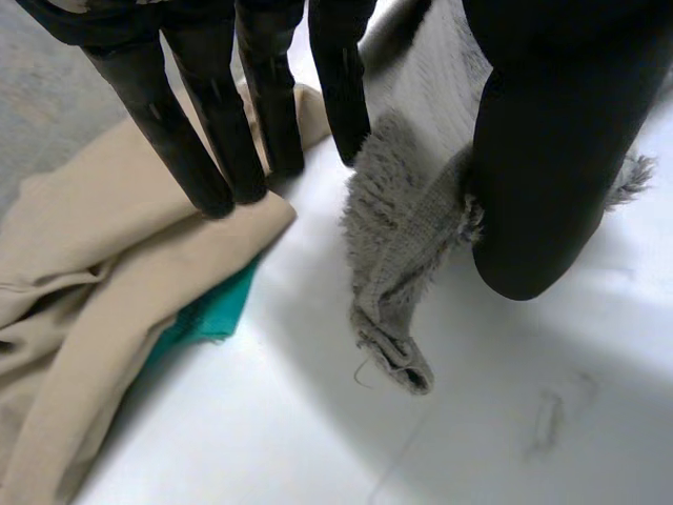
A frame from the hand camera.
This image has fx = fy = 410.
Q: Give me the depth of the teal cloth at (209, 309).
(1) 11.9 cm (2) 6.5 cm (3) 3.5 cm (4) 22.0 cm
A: 4
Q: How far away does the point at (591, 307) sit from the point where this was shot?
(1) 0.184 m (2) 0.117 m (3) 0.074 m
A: 2
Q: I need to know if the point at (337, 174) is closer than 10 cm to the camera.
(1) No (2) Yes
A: 1
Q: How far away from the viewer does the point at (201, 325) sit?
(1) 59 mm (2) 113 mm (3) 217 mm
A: 3
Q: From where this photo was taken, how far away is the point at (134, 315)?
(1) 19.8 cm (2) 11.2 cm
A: 1
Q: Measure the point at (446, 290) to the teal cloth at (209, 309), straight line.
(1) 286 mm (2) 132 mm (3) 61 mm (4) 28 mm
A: 2
